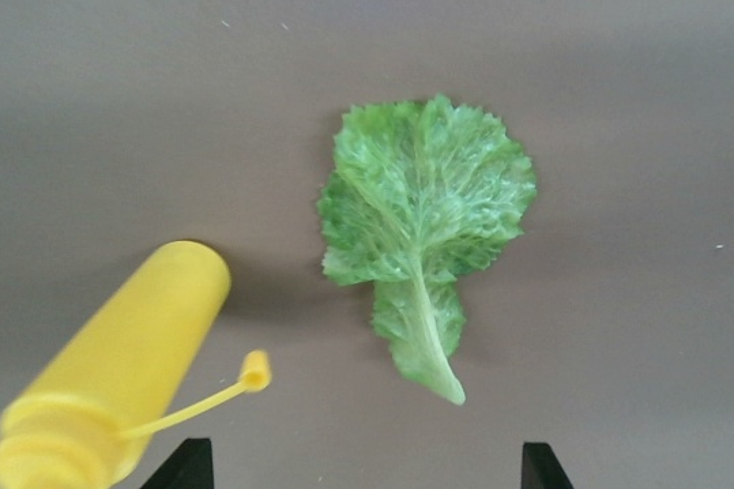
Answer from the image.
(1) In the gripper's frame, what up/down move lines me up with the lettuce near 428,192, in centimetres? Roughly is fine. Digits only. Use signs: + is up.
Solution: 8
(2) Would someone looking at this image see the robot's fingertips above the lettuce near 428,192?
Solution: no
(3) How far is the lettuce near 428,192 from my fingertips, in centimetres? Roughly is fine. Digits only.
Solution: 15
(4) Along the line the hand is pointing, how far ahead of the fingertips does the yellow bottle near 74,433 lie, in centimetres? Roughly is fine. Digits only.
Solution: 1
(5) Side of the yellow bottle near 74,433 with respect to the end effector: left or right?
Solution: left
